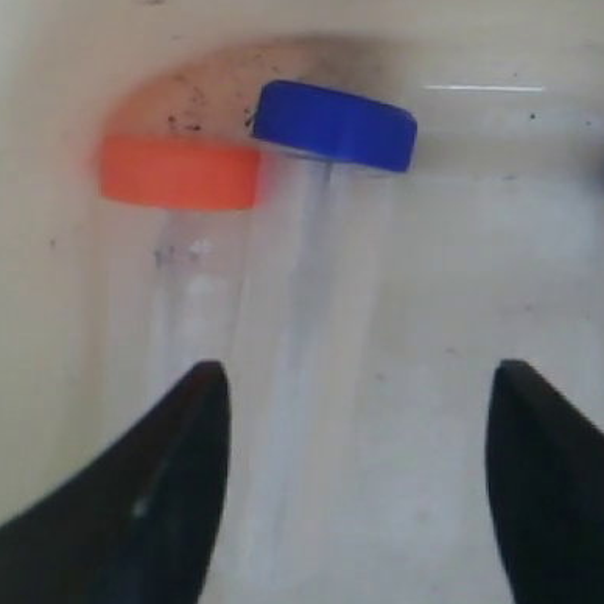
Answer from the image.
Not the length, the width: how wide is the orange tube near (181, 172)? -> Just about 0.015 meters.
Please, the length of the orange tube near (181, 172)? -> Looks like 0.035 meters.
What is the direct line distance between the orange tube near (181, 172) and the blue tube near (337, 128)? -> Straight line: 0.034 meters.
